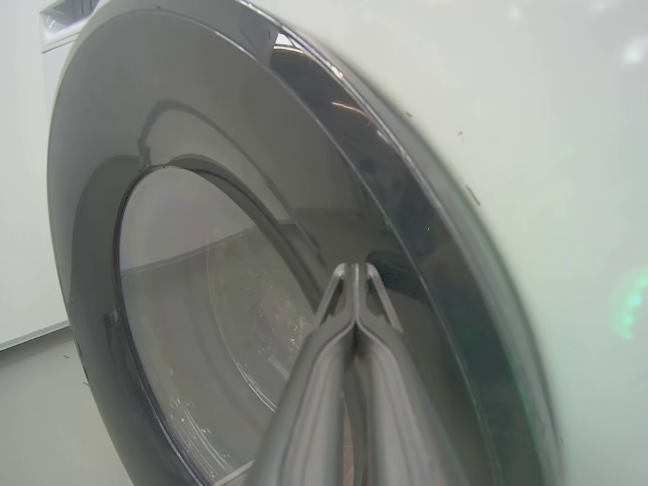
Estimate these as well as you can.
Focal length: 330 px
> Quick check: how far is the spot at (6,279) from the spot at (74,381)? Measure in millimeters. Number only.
291
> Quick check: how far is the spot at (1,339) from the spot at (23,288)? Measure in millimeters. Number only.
141
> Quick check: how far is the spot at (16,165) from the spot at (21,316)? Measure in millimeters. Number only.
370
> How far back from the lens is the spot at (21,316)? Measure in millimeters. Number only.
831
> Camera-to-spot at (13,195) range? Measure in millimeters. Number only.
764
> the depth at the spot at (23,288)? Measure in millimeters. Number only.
815
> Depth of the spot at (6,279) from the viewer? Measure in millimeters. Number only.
789
